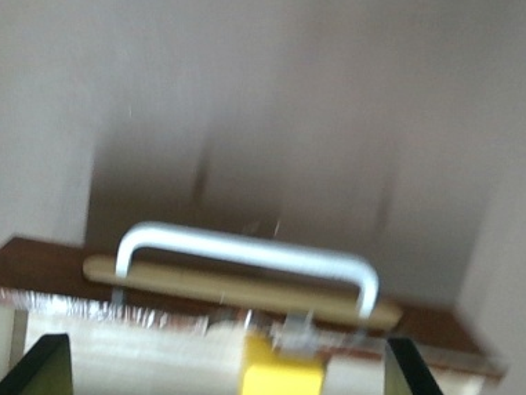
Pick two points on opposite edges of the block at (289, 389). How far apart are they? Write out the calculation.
True size ≈ 5.2 cm
Opposite edges: (239, 383), (321, 394)
Size in the image = √((321 - 239)² + (394 - 383)²) = 83 px
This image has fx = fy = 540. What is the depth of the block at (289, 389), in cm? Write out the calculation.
Depth = focal length × true size / size in the image = 540 × 5.2 / 83 = 33.8 cm
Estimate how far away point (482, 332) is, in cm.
52.8
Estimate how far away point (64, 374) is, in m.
0.146
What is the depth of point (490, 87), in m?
0.464
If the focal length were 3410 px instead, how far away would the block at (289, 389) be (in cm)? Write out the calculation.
Depth = focal length × true size / size in the image = 3410 × 5.2 / 83 = 213.6 cm
